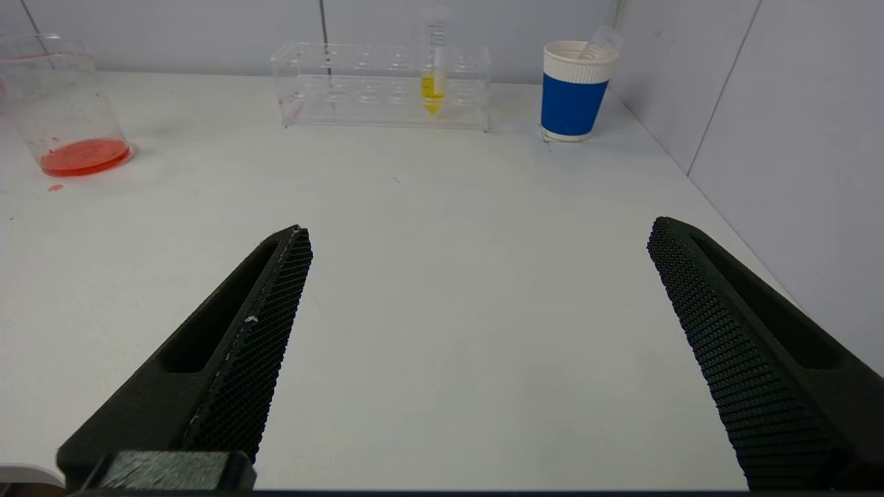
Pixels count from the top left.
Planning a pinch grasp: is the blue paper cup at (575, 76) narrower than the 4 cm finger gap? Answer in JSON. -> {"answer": false}
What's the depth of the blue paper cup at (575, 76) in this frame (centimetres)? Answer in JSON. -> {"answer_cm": 45.3}
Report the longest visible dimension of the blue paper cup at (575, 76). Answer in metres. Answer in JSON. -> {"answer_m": 0.111}
